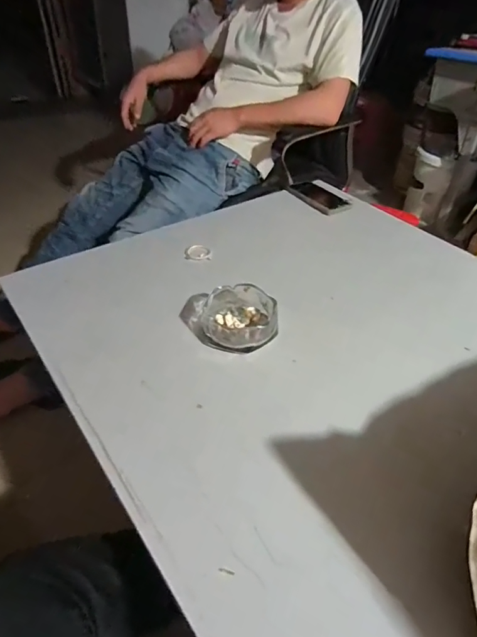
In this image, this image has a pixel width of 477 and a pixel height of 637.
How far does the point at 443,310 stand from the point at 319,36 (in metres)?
0.833

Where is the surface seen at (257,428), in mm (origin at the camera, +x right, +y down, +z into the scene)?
(24, 138, 530)

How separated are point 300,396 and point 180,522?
0.743ft

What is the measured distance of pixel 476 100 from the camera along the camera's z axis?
1748mm

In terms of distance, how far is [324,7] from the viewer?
45.93 inches

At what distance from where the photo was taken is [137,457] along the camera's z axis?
50.1cm

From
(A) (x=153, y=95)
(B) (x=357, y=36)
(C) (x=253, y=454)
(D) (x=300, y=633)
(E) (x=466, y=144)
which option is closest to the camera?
(D) (x=300, y=633)

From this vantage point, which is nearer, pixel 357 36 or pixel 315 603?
pixel 315 603

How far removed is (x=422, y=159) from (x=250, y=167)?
1250mm

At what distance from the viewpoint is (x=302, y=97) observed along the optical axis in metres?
1.161

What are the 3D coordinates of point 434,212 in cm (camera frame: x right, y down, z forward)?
(97.4, -52.5, 210.3)

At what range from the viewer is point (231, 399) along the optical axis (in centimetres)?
56.3

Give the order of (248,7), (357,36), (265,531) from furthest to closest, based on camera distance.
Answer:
(248,7), (357,36), (265,531)

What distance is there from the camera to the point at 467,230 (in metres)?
2.020

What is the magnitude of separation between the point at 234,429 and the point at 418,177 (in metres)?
2.082

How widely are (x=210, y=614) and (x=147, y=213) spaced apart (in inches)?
37.17

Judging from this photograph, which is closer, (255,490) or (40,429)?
(255,490)

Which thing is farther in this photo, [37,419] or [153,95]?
[153,95]

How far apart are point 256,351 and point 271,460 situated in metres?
0.176

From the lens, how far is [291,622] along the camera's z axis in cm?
38.0

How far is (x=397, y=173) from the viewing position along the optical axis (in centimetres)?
254.2

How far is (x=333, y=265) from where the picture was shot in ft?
3.266

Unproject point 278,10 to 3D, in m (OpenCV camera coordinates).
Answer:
(0.122, -0.926, 1.273)
